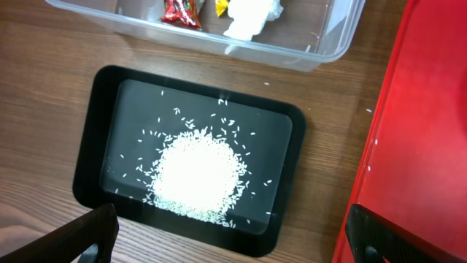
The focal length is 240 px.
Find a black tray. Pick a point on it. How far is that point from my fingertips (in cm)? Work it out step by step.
Where the fingertips would meet: at (231, 216), depth ≈ 9.5 cm
Black tray: at (128, 104), depth ≈ 33.3 cm
Ahead = object depth - fingertip depth = 33.3 - 9.5 = 23.8 cm
Right of the fingertips ≈ -14.7 cm
Down from the fingertips ≈ -7.2 cm
Straight-line distance = sqrt(ahead^2 + right^2 + down^2) = sqrt(23.8^2 + (-14.7)^2 + (-7.2)^2) = 28.9 cm
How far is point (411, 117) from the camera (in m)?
0.29
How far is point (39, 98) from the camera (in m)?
0.35
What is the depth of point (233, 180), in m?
0.32
